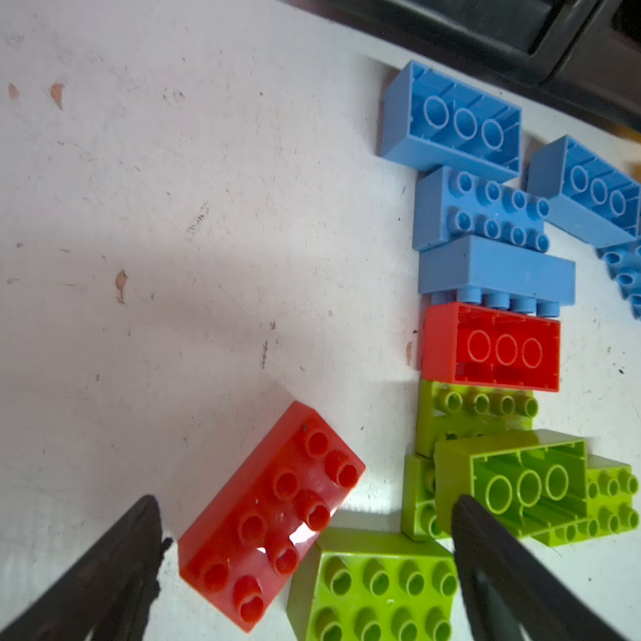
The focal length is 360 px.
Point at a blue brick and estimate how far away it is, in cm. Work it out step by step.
Location: (450, 125)
Edge pixels: (441, 165), (468, 86)
Size in pixels = √((468 - 441)² + (165 - 86)²) = 83 px
Real size ≈ 3.6 cm
Depth = focal length · real size / size in pixels = 360 · 3.6 / 83 = 15.6 cm
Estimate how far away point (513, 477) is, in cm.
14.1
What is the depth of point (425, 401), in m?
0.163
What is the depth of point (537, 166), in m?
0.192
